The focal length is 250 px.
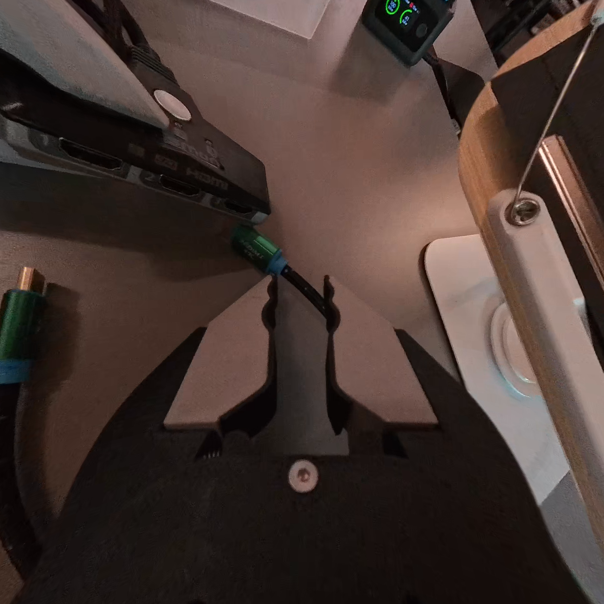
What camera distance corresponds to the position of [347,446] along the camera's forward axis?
0.492 ft

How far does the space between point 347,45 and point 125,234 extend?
0.897 ft

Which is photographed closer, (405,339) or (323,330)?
(405,339)

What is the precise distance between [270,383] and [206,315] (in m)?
0.076

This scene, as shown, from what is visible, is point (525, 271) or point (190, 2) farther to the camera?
point (190, 2)

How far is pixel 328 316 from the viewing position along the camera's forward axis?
0.368ft

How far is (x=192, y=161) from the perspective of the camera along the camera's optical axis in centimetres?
9.7

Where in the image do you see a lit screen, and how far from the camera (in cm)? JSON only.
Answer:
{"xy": [408, 23], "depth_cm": 24.4}

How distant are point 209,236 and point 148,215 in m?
0.032

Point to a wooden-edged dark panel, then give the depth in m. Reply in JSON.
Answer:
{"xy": [483, 147], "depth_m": 0.127}

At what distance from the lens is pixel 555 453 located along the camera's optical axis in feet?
0.728

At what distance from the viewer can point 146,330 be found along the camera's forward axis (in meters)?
0.122

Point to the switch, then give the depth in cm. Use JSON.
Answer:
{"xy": [202, 153], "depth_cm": 10.2}

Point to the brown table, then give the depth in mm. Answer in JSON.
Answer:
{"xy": [343, 163], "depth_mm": 203}

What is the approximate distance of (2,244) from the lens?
0.108 meters

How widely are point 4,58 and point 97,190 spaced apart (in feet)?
0.210

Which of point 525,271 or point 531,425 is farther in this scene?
point 531,425

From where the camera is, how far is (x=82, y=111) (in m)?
0.075

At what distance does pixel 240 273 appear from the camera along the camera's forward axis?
0.148 meters

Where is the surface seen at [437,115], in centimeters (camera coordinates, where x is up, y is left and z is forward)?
(20.5, -14.9, 27.9)

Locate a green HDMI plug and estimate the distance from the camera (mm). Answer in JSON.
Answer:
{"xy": [256, 248], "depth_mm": 141}

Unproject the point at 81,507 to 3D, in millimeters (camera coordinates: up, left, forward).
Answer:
(-39, 42, 49)
